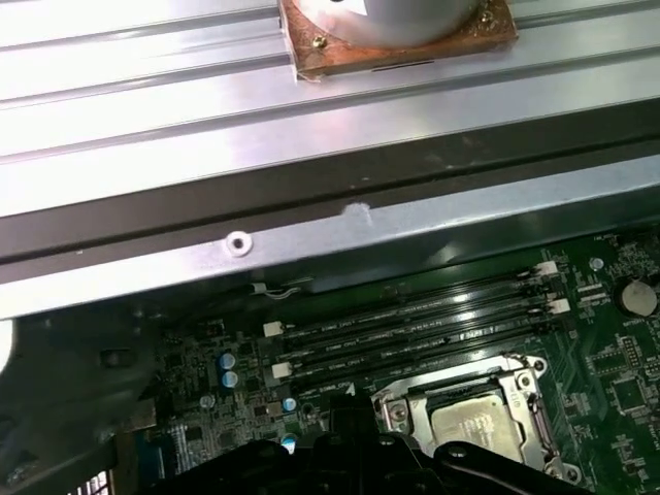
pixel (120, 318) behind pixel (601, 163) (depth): 5.6 centimeters.
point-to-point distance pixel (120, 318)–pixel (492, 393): 17.9 centimeters.
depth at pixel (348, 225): 7.8 centimeters.
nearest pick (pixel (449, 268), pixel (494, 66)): Pixel (449, 268).
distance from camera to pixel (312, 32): 27.4 centimeters.
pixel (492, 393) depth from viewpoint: 21.0 centimeters.
